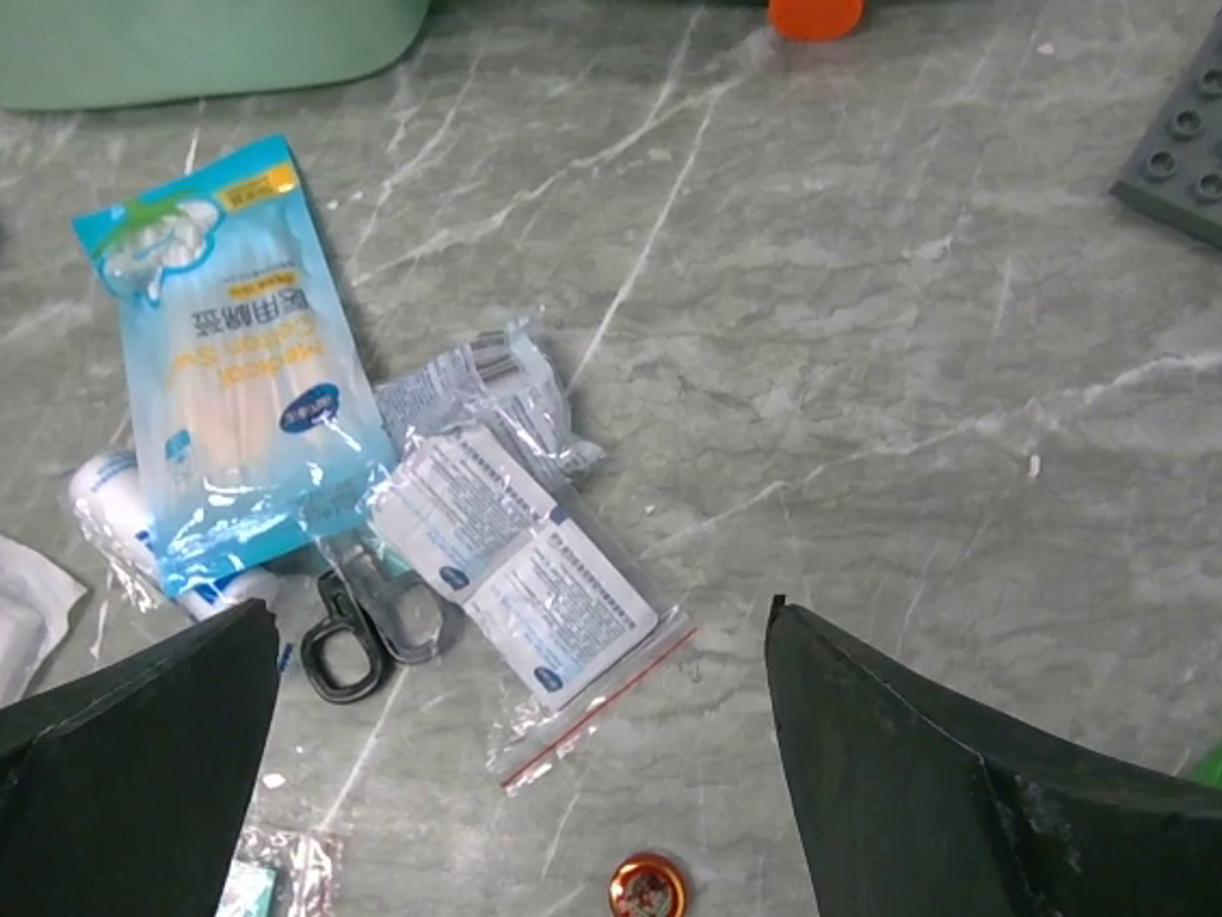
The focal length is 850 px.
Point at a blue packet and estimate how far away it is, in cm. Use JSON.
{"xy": [262, 444], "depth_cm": 30.6}
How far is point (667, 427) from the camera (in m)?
0.308
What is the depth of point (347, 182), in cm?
34.3
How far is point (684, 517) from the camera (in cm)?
30.2
